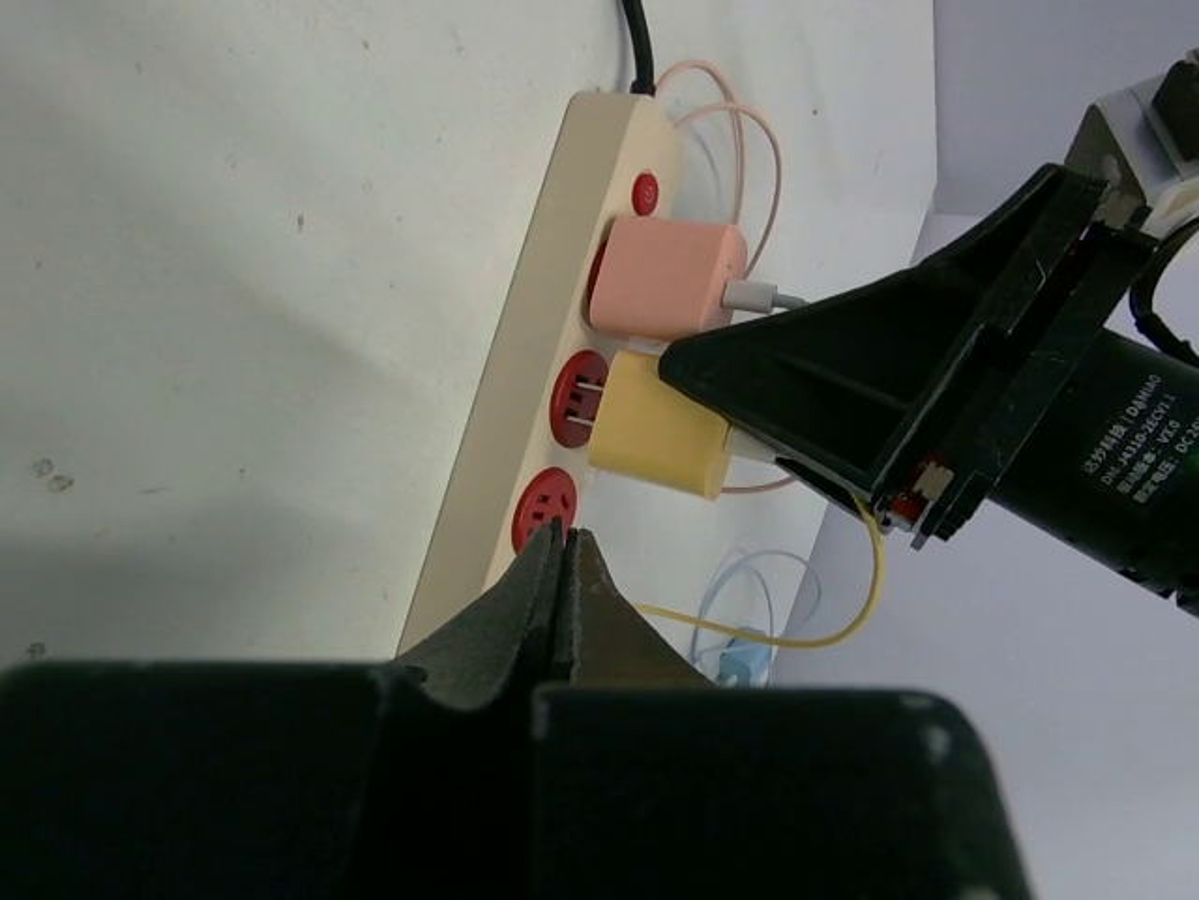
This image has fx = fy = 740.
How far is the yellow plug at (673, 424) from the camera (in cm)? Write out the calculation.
Real size ~ 4.2 cm
Edge pixels: (601, 405), (725, 439)
Size in the image = sqrt((725 - 601)**2 + (439 - 405)**2) = 129 px
Depth = focal length * real size / size in the image = 740 * 4.2 / 129 = 24.1 cm
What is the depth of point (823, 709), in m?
0.03
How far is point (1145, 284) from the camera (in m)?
0.20
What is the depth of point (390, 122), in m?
0.21
